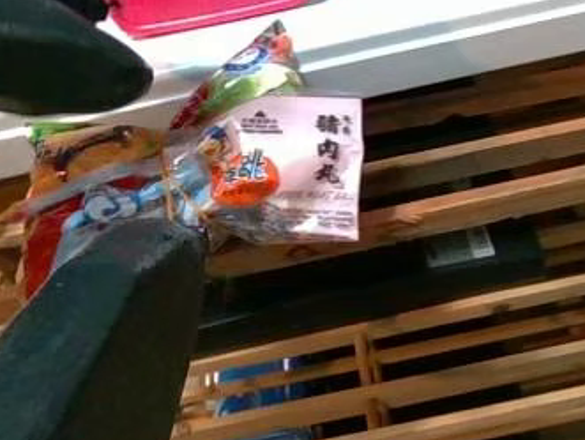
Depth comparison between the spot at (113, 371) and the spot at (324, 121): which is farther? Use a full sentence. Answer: Between the spot at (324, 121) and the spot at (113, 371), the one that lies farther from the camera is the spot at (324, 121).
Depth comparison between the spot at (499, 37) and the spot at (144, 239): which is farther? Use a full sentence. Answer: Between the spot at (144, 239) and the spot at (499, 37), the one that lies farther from the camera is the spot at (499, 37).
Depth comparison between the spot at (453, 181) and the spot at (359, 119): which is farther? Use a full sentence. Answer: Between the spot at (359, 119) and the spot at (453, 181), the one that lies farther from the camera is the spot at (453, 181).
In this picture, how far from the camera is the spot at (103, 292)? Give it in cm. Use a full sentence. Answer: The depth at the spot at (103, 292) is 7.4 cm.
